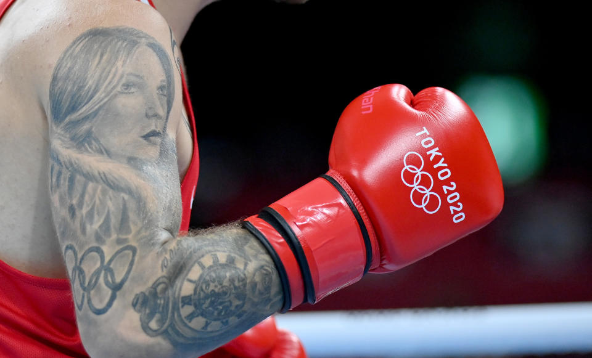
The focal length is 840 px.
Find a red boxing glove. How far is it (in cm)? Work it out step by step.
Pixel: (384, 193)
Edge pixels: (279, 269), (478, 123)
Size in the image = √((478 − 279)² + (269 − 123)²) = 247 px
Physical size ≈ 29.4 cm
Distance from the camera = focal length × physical size ÷ size in the image = 840 × 29.4 ÷ 247 = 100.0 cm
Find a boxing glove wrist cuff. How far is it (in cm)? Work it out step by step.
Pixel: (318, 238)
Edge pixels: (308, 183), (329, 293)
Size in the image = √((329 − 308)² + (293 − 183)²) = 112 px
Physical size ≈ 12.6 cm
Distance from the camera = focal length × physical size ÷ size in the image = 840 × 12.6 ÷ 112 = 94.5 cm
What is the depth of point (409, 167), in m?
1.004
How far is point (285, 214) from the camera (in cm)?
94.4
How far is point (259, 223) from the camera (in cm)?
93.5
